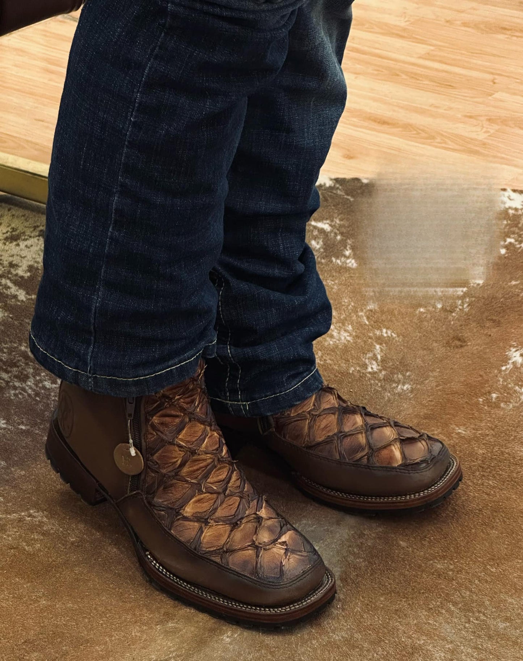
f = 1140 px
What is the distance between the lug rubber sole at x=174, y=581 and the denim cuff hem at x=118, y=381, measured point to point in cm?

20.2

